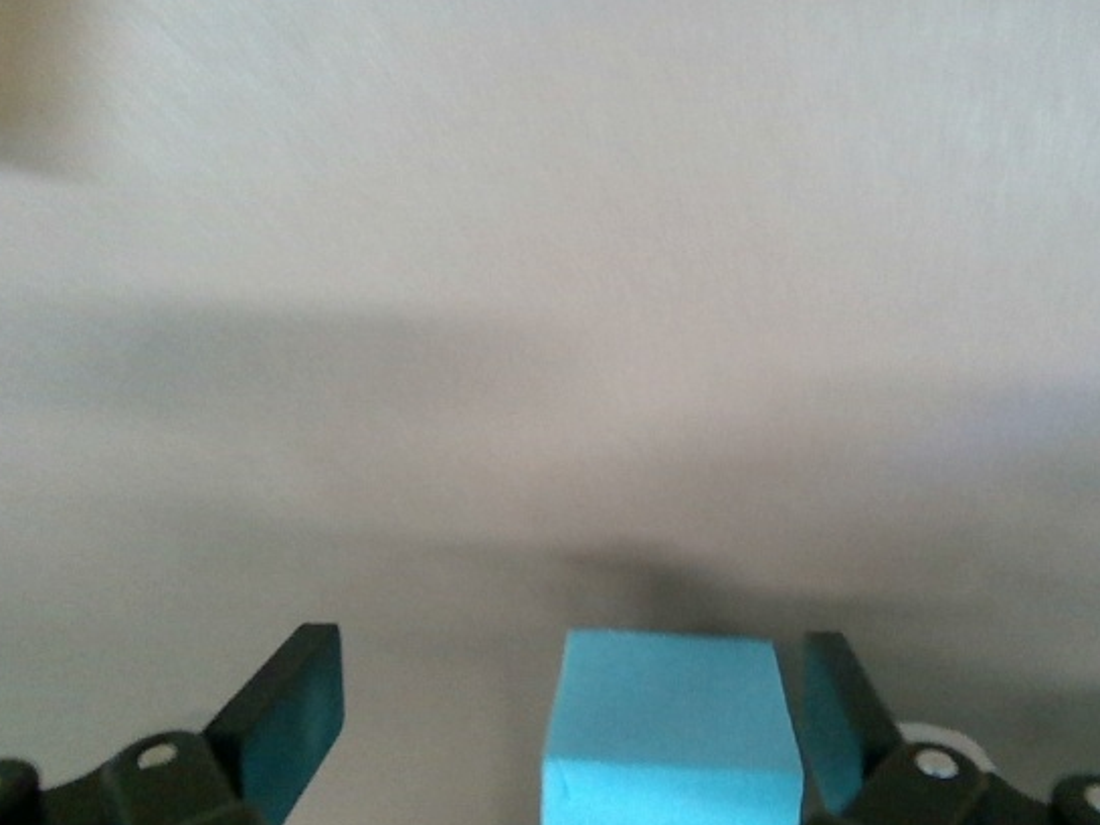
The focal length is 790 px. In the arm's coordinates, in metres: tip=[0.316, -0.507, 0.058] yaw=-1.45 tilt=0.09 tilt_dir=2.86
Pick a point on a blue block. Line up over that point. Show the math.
Blue block: at (672, 755)
Where the gripper would land: (595, 551)
Gap right in the picture ≈ 0.021 m
Gap up in the picture ≈ -0.030 m
Picture right, in the arm's axes = (cos(yaw), sin(yaw)) = (cos(-1.45), sin(-1.45)) = (0.121, -0.993)
Picture up, in the arm's axes = (-sin(yaw), cos(yaw)) = (0.993, 0.121)
Move = gap right × picture right + gap up × picture up = 0.021 × (0.121, -0.993) + (-0.030) × (0.993, 0.121) = (-0.027, -0.024) m
Goal = tip + move = (0.316, -0.507) + (-0.027, -0.024) = (0.289, -0.531) m
Distance to move = √((-0.027)² + (-0.024)²) = 0.036 m
Lined up before the move (within 0.02 m)? 0.036 ≥ 0.02, so no
